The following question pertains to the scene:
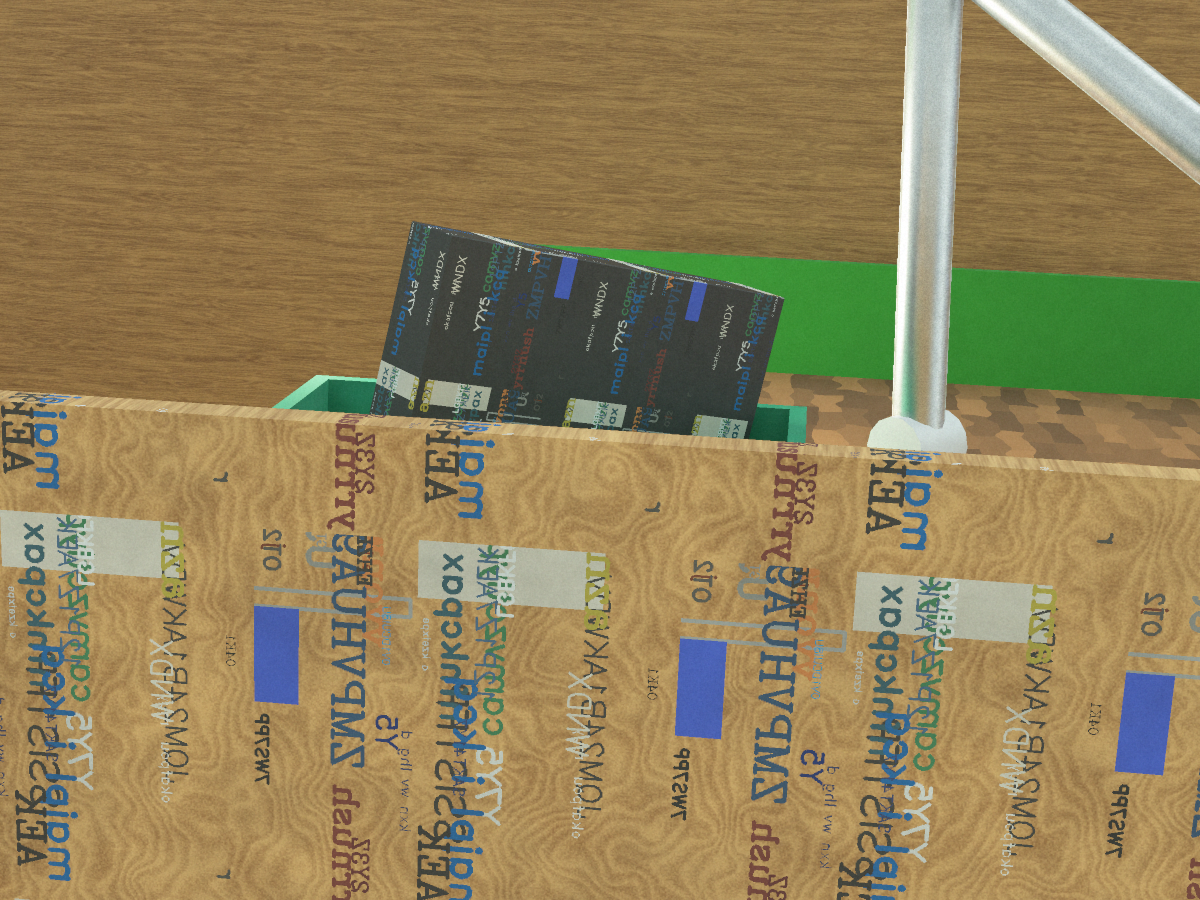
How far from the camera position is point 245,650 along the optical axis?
2.575ft

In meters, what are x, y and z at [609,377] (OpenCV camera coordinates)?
(0.007, -0.052, 1.333)

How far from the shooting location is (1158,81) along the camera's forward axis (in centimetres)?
135.7

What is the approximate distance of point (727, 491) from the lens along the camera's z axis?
74.5 cm

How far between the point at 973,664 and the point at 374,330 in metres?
3.877

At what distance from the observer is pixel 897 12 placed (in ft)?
13.712

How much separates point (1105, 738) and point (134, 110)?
4.100 meters

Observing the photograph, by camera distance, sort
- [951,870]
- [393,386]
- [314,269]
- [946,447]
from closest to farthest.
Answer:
1. [951,870]
2. [393,386]
3. [946,447]
4. [314,269]

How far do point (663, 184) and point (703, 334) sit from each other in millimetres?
3026

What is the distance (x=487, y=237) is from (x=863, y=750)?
611mm

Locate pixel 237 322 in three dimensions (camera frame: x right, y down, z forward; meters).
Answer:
(-0.898, -0.316, 4.595)

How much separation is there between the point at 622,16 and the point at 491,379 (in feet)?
10.345

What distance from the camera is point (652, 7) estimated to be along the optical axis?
4262 mm

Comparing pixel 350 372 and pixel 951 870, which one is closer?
pixel 951 870

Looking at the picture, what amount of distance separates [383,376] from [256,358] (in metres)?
3.412

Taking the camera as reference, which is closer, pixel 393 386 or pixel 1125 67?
pixel 393 386

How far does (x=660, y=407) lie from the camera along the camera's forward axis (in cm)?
136.9

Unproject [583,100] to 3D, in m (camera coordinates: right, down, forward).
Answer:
(-0.039, -0.817, 4.335)

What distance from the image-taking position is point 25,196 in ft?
15.112

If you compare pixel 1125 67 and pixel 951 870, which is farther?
pixel 1125 67

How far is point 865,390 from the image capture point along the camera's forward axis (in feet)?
8.667

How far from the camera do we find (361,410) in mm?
1507

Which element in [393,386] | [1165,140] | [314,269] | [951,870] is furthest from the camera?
[314,269]
